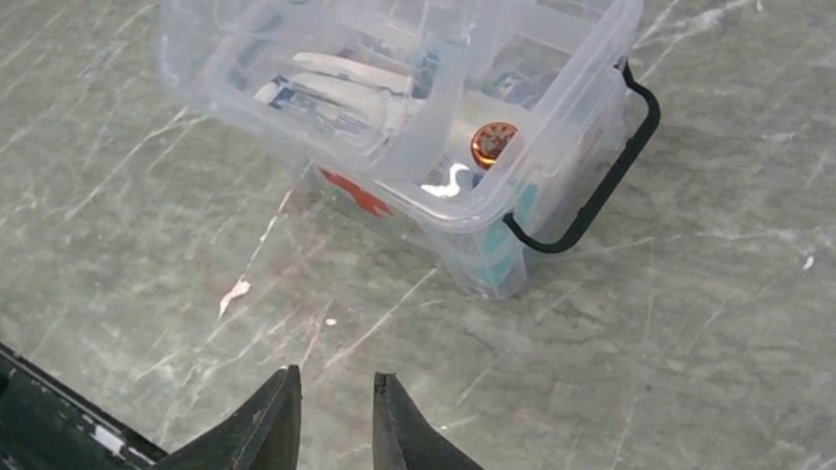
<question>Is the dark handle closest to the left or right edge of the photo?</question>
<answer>right</answer>
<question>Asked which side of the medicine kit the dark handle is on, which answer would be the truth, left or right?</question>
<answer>right</answer>
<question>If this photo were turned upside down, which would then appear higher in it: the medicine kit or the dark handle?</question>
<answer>the dark handle</answer>
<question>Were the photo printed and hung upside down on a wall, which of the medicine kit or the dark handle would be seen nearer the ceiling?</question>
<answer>the dark handle</answer>
